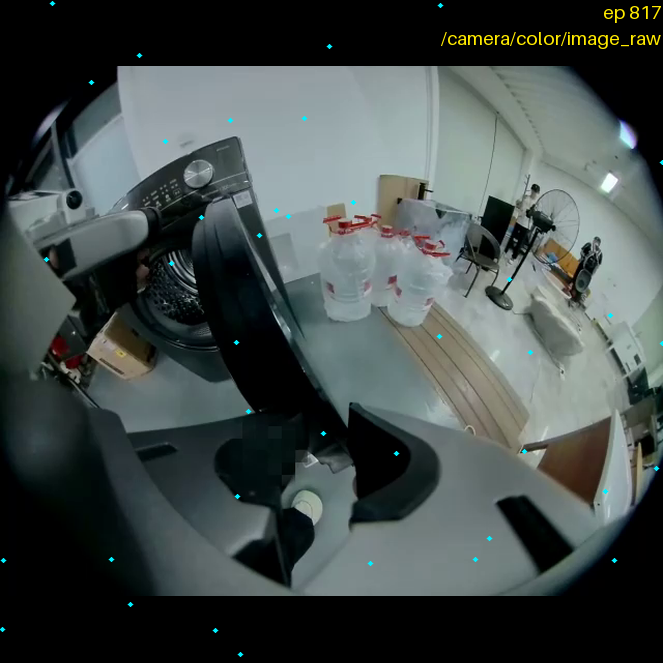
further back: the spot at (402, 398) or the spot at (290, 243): spot at (290, 243)
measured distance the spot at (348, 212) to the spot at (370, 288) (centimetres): 85.8
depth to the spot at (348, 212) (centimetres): 115.4
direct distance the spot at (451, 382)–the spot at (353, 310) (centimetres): 69.4
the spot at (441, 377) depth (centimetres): 75.2
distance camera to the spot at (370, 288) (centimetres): 81.4
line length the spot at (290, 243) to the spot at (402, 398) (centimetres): 118.0
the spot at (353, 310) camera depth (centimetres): 87.2
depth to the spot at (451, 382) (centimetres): 73.0
